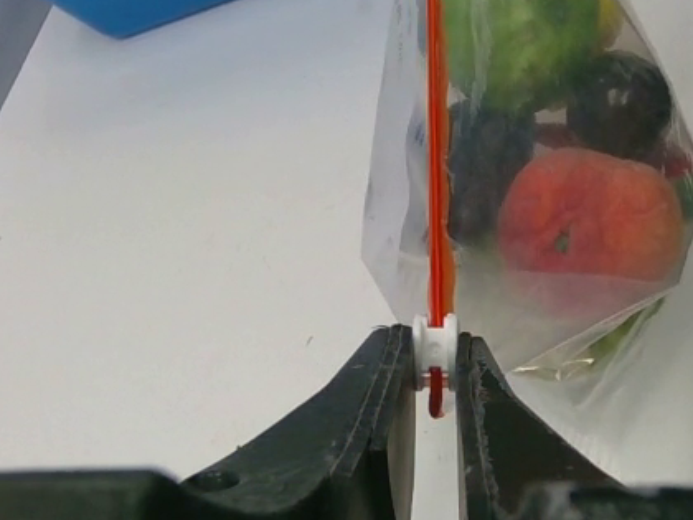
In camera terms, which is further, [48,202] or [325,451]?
[48,202]

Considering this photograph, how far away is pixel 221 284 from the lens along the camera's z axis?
1.717 feet

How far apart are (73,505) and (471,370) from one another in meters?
0.09

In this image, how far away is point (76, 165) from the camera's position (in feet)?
2.09

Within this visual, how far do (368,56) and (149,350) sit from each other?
266 mm

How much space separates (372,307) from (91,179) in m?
0.29

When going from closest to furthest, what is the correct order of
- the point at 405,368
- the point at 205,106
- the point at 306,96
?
the point at 405,368
the point at 306,96
the point at 205,106

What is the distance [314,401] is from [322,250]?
391 mm

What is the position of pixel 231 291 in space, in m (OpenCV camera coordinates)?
(-0.077, 0.022, 0.517)

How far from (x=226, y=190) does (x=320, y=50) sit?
0.13 metres

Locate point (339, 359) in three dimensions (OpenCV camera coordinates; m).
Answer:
(-0.003, 0.063, 0.461)

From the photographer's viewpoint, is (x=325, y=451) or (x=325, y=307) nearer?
(x=325, y=451)

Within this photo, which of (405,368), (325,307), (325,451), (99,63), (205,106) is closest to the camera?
(325,451)

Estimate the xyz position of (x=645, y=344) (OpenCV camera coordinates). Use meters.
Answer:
(0.166, 0.047, 0.377)

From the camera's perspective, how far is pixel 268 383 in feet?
1.57

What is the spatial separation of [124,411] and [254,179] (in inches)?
7.35

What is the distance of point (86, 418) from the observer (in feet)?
1.75

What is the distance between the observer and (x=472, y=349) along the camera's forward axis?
131 millimetres

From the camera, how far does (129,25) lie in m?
0.65

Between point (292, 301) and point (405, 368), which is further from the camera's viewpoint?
point (292, 301)

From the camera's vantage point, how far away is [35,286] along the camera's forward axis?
0.60m

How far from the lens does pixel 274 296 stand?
1.638ft

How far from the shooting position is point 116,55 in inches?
26.30
